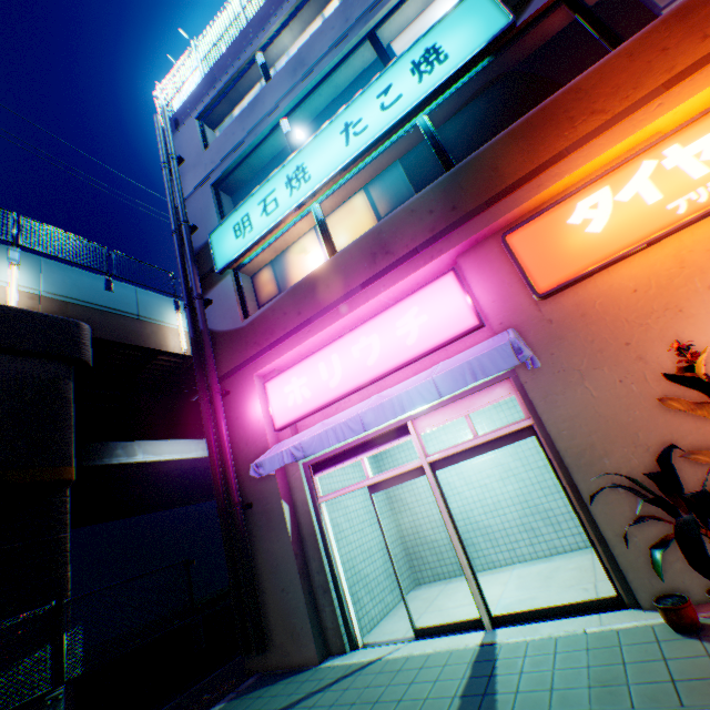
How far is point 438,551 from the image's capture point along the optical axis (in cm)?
842

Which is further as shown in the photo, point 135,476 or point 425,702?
point 135,476

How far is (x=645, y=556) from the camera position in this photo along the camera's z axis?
427cm

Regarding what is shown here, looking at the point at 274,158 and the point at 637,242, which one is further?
the point at 274,158

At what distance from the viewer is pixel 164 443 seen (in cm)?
2088

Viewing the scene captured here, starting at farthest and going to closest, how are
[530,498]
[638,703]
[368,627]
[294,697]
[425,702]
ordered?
[530,498] → [368,627] → [294,697] → [425,702] → [638,703]

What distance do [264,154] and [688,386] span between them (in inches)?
407

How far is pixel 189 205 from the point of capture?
34.5 feet

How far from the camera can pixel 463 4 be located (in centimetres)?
654

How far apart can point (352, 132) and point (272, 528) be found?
26.9 ft

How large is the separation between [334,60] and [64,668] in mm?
12952

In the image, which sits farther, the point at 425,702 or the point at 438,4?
the point at 438,4

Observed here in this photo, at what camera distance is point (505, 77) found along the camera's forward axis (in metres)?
6.67

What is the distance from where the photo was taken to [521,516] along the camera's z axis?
766 centimetres

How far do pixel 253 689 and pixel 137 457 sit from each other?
16.8m

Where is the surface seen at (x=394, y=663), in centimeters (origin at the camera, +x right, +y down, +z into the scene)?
(56, 438, 503)

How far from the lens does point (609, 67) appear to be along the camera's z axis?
514cm

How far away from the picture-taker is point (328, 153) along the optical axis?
25.3ft

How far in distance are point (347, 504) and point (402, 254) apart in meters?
5.41

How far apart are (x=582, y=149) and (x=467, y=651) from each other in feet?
23.4

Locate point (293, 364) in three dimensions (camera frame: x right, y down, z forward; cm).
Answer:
(-129, 20, 744)

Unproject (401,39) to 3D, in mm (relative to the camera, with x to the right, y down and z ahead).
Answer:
(1054, -7224, 8125)

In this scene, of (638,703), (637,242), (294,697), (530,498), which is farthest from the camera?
(530,498)
